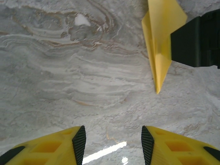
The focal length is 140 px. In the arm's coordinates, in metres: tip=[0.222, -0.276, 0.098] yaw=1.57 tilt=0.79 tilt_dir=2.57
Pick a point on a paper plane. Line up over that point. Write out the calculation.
Paper plane: pixel (160, 38)
Spot straight below the gripper: (81, 122)
Gap right in the picture: about 0.131 m
Gap up in the picture: about 0.139 m
Picture right, in the arm's axes = (cos(yaw), sin(yaw)) = (cos(1.57), sin(1.57)) = (0.001, 1.000)
Picture up, in the arm's axes = (-sin(yaw), cos(yaw)) = (-1.000, 0.001)
Move = gap right * picture right + gap up * picture up = 0.131 * (0.001, 1.000) + 0.139 * (-1.000, 0.001) = (-0.139, 0.131) m
New position = tip + move = (0.222, -0.276) + (-0.139, 0.131) = (0.083, -0.145) m
Distance to move = sqrt((-0.139)^2 + 0.131^2) = 0.191 m
Lined up before the move (within 0.02 m)? 0.191 >= 0.02, so no
